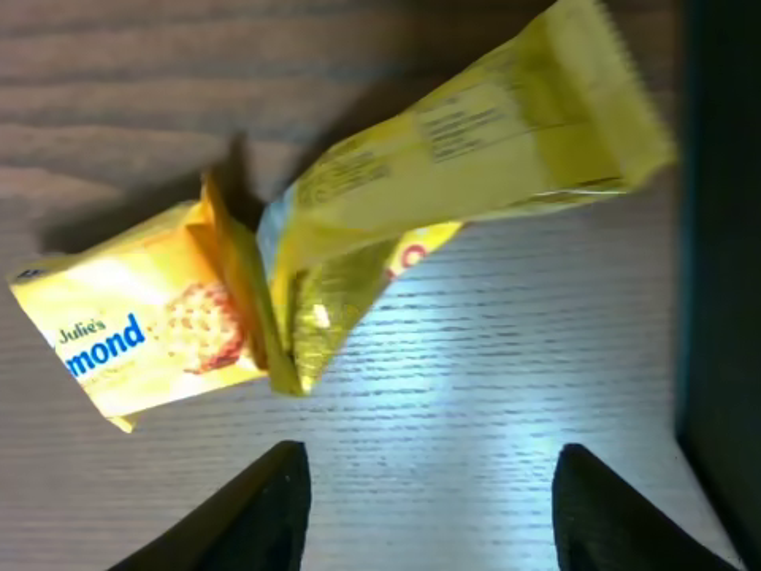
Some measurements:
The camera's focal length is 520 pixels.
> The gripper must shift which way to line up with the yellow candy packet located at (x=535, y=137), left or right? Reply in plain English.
The yellow candy packet located at (x=535, y=137) lies to the gripper's right.
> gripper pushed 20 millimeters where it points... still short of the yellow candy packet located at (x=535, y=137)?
yes
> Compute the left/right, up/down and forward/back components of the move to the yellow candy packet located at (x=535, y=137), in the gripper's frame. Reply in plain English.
Measured from the fingertips in the gripper's own frame, the yellow candy packet located at (x=535, y=137) lies 23 millimeters to the right, 53 millimeters up and 39 millimeters forward.
